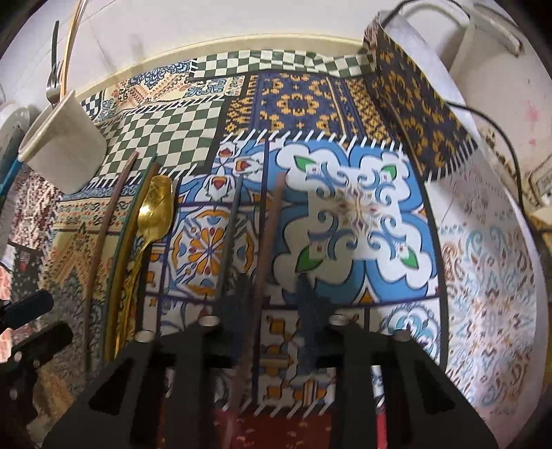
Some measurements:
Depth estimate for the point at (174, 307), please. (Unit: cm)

About 12.0 centimetres

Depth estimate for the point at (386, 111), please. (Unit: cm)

About 18.2 centimetres

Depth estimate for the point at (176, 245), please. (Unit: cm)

About 13.6 centimetres

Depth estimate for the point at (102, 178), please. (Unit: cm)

About 16.2 centimetres

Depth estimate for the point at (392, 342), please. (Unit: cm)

About 6.1 centimetres

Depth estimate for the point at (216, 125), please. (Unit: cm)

About 17.5 centimetres

